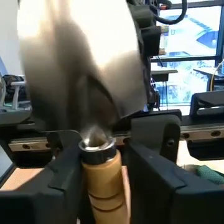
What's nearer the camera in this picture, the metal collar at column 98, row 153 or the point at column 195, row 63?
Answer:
metal collar at column 98, row 153
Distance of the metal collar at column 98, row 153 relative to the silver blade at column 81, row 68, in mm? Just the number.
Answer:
36
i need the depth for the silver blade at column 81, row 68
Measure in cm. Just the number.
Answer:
7.9
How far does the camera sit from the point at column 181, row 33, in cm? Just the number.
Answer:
336.1
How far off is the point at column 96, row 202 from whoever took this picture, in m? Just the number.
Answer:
0.091
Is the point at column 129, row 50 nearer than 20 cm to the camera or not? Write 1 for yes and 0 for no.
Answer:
1
